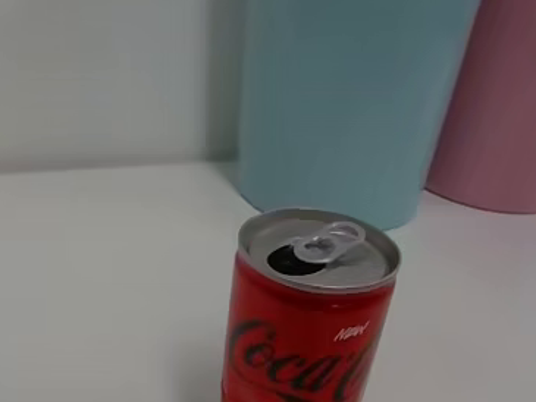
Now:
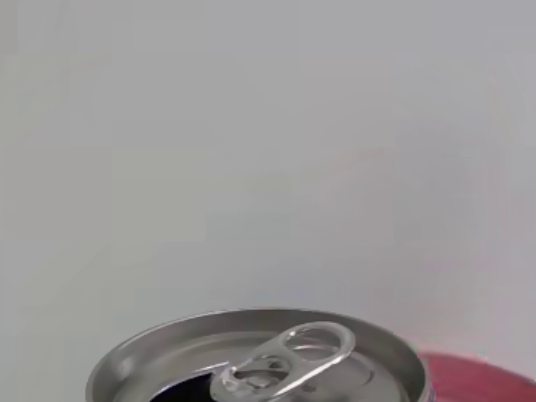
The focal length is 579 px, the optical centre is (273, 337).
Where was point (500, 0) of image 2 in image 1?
out of view
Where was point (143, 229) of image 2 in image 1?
out of view
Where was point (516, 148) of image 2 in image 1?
out of view
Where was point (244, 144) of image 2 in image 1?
out of view
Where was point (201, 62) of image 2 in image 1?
out of view
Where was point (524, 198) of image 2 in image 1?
out of view
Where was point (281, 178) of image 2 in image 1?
out of view
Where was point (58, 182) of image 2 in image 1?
out of view
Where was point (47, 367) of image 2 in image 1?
out of view
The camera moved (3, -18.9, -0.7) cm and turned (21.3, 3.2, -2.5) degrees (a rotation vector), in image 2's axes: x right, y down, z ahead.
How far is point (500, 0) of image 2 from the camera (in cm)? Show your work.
Match in image 1: out of view, so can't triangulate
Estimated depth: about 49.1 cm
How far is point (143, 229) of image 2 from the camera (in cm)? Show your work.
Match in image 1: out of view, so can't triangulate
Estimated depth: about 42.7 cm
